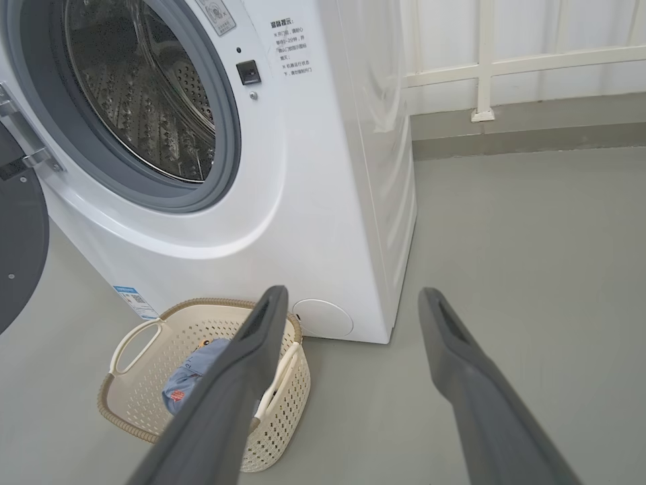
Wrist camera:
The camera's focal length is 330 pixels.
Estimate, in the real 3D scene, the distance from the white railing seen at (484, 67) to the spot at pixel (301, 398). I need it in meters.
0.955 meters

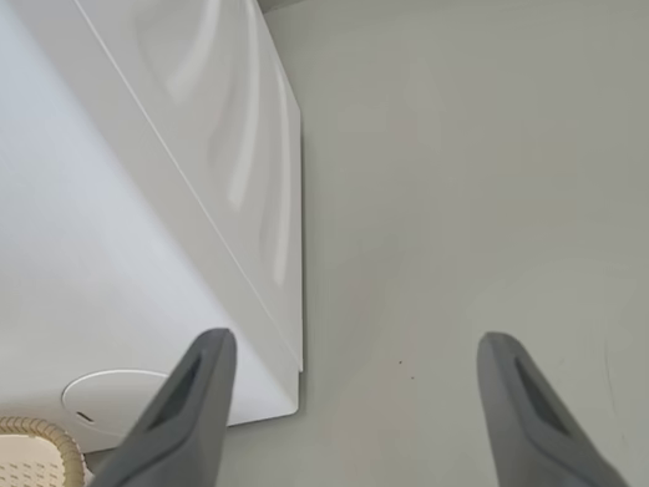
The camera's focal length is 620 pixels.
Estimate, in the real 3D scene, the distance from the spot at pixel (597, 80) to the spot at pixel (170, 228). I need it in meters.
0.494 meters

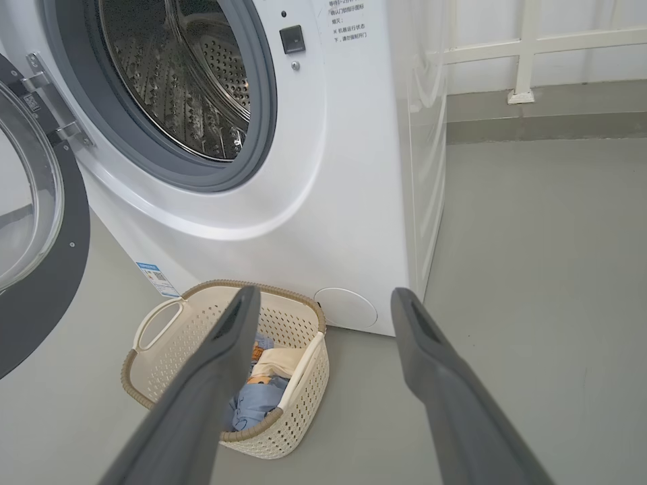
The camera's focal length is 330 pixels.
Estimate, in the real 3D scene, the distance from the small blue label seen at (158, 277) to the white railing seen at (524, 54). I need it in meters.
1.037 meters

